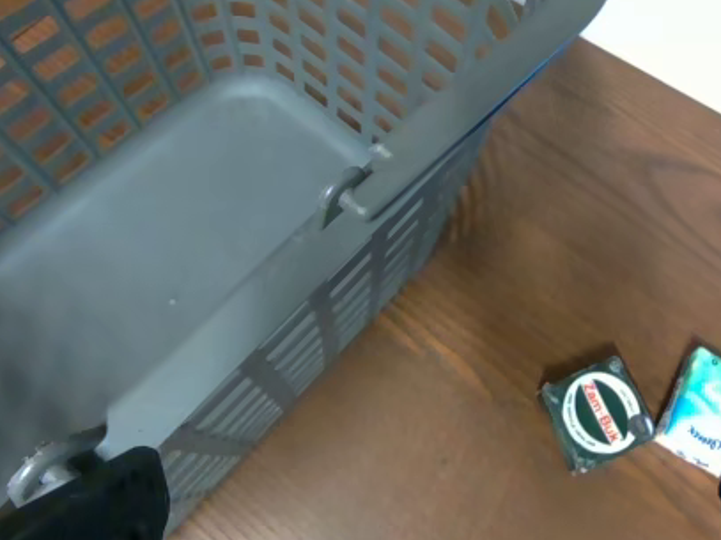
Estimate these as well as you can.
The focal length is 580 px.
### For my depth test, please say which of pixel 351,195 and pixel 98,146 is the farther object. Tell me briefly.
My answer is pixel 98,146.

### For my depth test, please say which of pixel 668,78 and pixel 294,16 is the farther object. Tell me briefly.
My answer is pixel 668,78.

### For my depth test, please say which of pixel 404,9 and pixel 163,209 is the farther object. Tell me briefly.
My answer is pixel 163,209.

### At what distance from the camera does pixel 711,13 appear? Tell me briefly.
About 17.4 inches.

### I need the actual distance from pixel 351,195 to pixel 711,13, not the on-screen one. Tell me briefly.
roughly 17.4 inches

